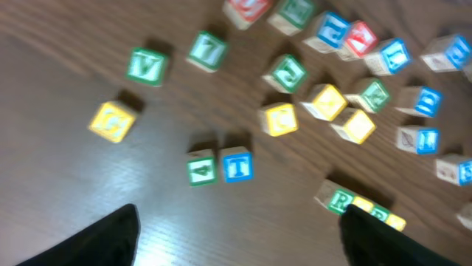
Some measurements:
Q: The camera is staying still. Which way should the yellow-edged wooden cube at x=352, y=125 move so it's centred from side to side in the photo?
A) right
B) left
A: B) left
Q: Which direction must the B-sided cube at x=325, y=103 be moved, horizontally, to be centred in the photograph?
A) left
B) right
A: A) left
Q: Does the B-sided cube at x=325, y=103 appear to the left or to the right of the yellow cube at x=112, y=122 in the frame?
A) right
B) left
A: A) right
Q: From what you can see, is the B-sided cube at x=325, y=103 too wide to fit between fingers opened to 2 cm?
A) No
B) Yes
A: B) Yes
